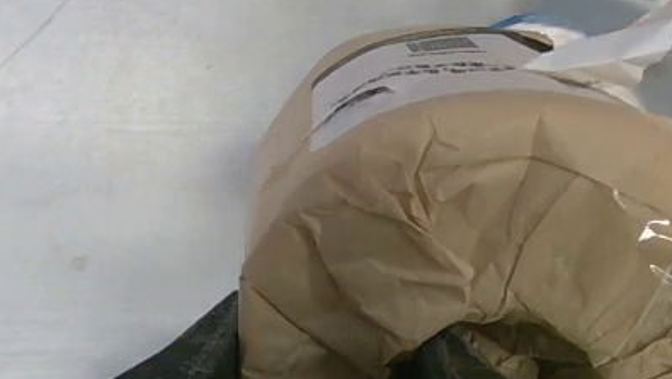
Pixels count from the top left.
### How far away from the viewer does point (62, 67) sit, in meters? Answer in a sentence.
From where the picture was taken, point (62, 67) is about 0.360 meters away.

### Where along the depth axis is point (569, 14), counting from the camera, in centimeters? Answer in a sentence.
Looking through the camera, point (569, 14) is about 35.4 centimeters away.

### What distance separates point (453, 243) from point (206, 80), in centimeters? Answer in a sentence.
A straight line from point (453, 243) to point (206, 80) would be 27.6 centimeters long.

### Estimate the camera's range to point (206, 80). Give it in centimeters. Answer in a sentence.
Point (206, 80) is at a depth of 37.5 centimeters.

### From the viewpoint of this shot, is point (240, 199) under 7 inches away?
nope

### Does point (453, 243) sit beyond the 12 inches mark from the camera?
nope

